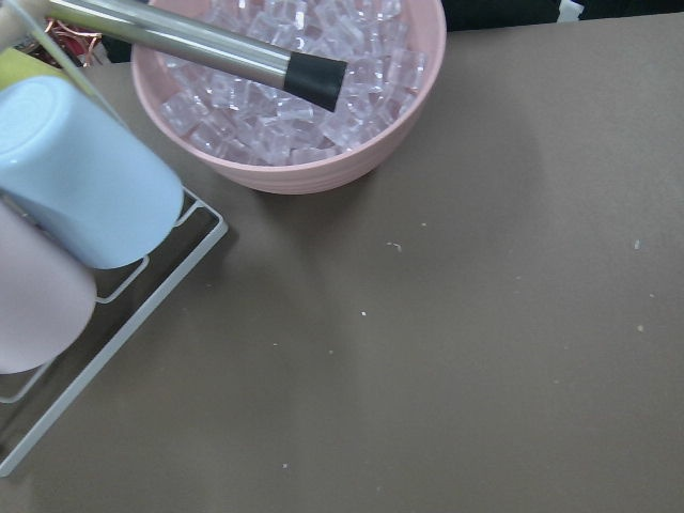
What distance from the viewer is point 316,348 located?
33.8cm

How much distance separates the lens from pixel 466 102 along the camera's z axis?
1.301 feet

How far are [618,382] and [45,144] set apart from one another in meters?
0.34

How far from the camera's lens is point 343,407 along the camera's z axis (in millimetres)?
323

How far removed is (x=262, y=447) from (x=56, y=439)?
141 mm

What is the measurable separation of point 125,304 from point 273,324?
4.32 inches

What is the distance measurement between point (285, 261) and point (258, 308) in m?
0.04

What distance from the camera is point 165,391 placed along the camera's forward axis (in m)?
0.34

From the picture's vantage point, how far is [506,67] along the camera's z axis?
40.5 centimetres

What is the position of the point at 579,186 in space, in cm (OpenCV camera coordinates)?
(17.3, -5.3, 36.2)

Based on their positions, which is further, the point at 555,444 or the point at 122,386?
the point at 122,386

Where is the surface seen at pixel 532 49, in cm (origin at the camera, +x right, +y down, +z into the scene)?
(15.7, -17.3, 40.9)

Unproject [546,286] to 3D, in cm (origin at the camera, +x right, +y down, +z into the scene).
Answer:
(13.9, 1.9, 33.9)

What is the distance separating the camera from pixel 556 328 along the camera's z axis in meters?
0.33

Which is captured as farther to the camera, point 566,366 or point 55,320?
point 566,366

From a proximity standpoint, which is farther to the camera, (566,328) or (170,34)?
(566,328)

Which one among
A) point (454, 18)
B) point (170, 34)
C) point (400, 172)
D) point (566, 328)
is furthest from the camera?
point (454, 18)

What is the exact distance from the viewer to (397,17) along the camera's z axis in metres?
0.36

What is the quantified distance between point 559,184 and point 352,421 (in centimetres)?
22.5

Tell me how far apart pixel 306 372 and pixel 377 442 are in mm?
64

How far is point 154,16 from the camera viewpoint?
30.1cm

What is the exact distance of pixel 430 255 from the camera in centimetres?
35.4

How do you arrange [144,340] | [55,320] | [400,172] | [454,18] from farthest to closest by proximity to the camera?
1. [454,18]
2. [400,172]
3. [144,340]
4. [55,320]
